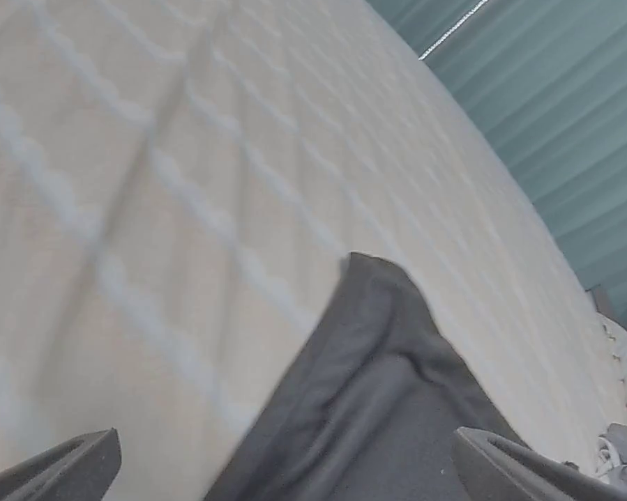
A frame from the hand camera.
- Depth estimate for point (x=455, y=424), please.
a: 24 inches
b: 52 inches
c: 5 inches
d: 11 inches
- d
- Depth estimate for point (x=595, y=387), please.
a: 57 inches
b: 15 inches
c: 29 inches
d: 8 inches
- c
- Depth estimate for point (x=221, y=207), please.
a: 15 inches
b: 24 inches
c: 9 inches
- c
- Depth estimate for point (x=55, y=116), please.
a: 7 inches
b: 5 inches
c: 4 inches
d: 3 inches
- a
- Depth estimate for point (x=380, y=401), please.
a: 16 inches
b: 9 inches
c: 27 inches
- b
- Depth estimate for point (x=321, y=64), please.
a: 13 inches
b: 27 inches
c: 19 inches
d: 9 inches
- c
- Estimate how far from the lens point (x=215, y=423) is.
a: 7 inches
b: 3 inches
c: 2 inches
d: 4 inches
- a
